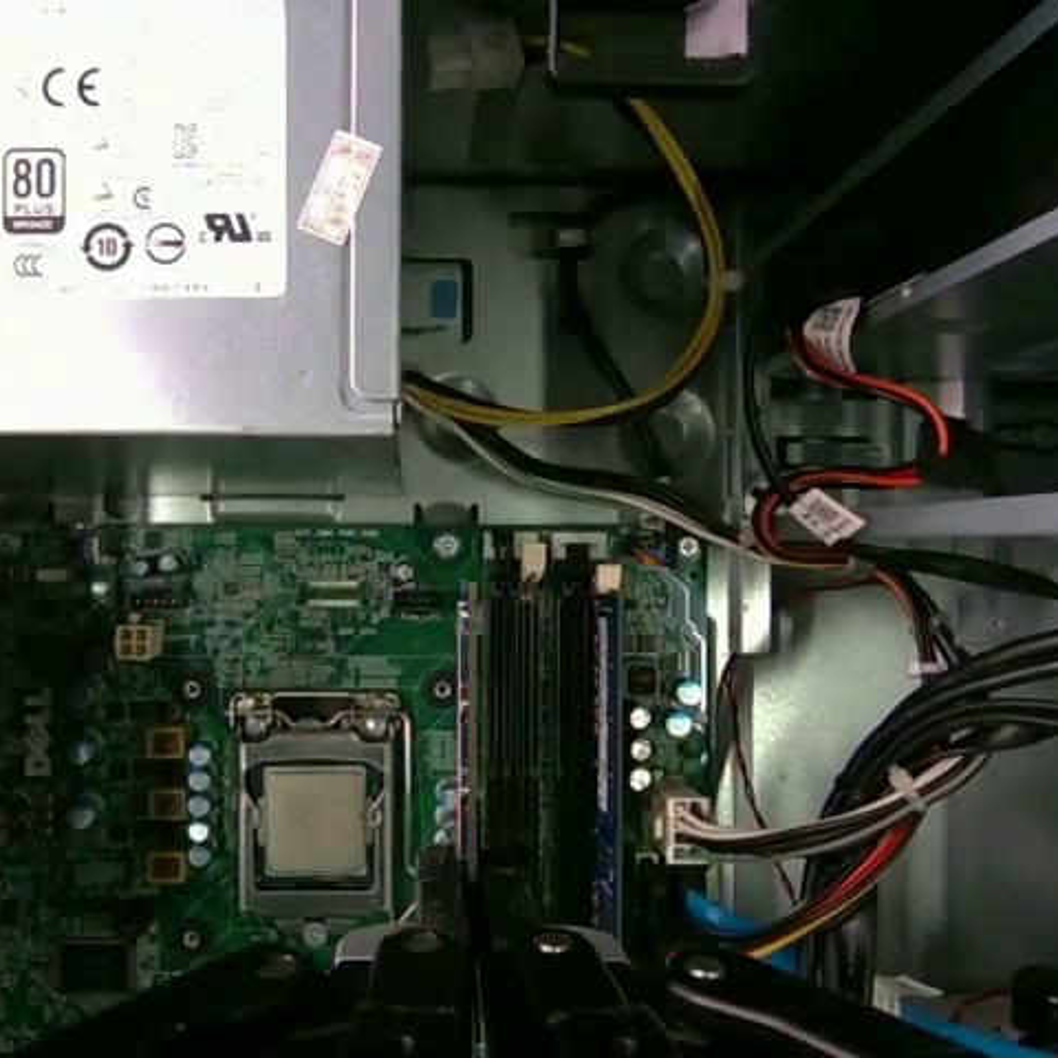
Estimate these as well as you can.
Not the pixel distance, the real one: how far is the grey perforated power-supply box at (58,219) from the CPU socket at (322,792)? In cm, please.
around 18.0 cm
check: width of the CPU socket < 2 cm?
nope
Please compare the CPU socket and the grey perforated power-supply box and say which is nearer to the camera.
the grey perforated power-supply box
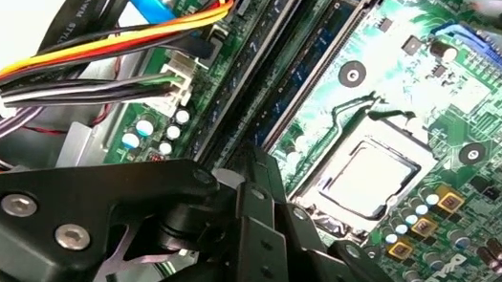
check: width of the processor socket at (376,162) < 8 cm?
yep
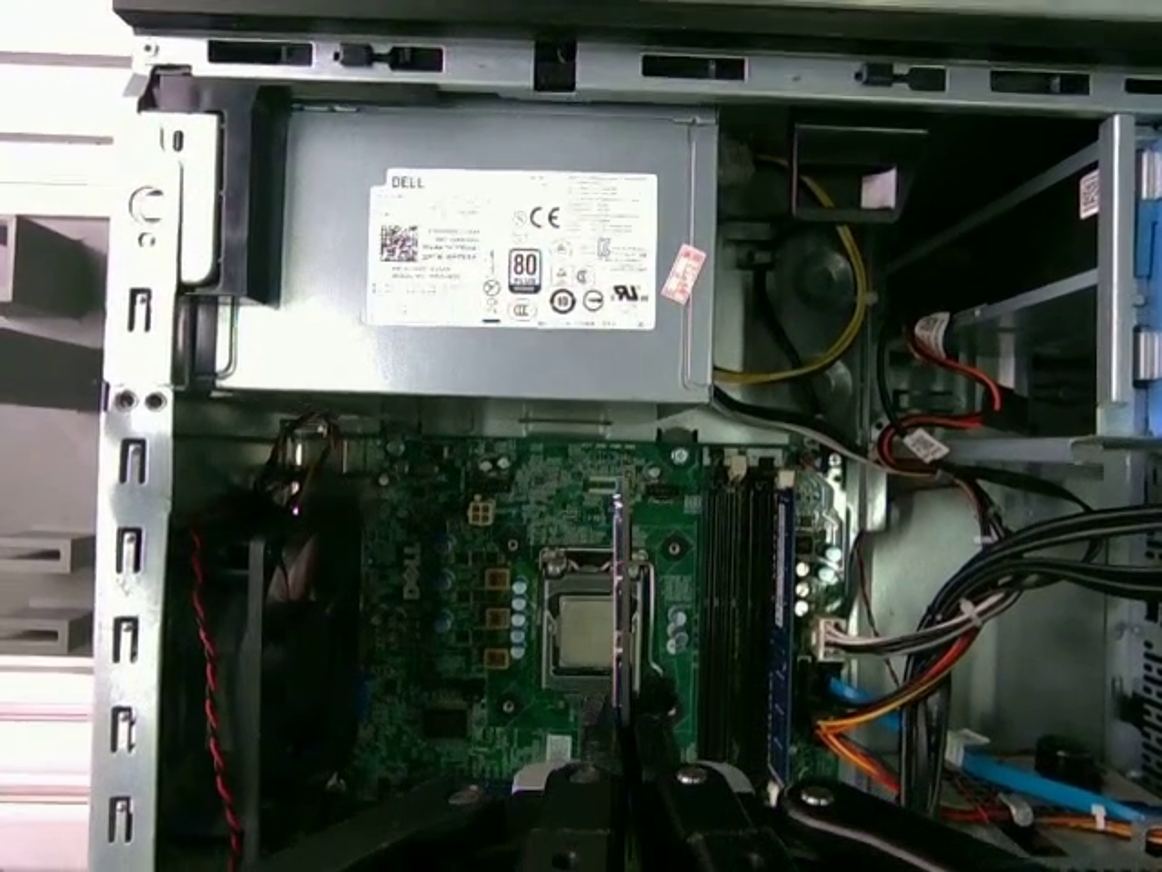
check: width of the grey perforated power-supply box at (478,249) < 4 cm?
nope
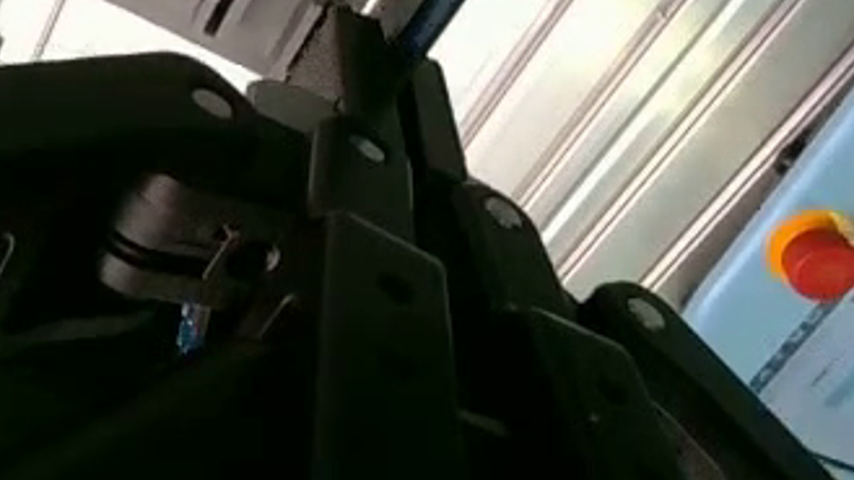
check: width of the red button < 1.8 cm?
nope
